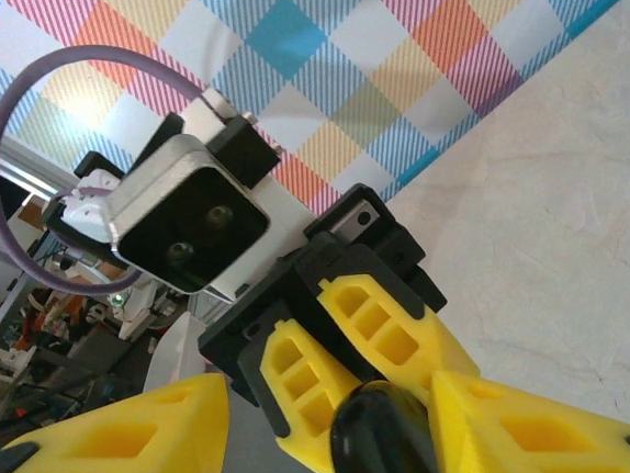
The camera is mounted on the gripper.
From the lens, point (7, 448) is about 64 millimetres away.
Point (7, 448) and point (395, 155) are 737 millimetres apart.
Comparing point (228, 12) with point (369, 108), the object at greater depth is point (369, 108).
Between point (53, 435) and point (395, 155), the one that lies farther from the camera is point (395, 155).
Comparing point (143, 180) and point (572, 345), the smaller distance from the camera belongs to point (143, 180).
